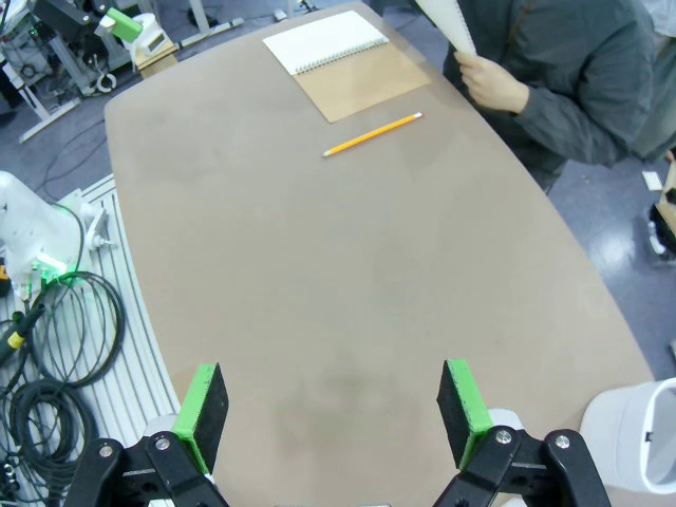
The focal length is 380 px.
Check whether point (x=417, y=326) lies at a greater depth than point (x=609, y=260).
no
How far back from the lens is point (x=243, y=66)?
64.6 cm
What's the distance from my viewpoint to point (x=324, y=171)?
54.8 cm
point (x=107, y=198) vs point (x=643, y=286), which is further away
point (x=643, y=286)
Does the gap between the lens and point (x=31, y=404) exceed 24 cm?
yes
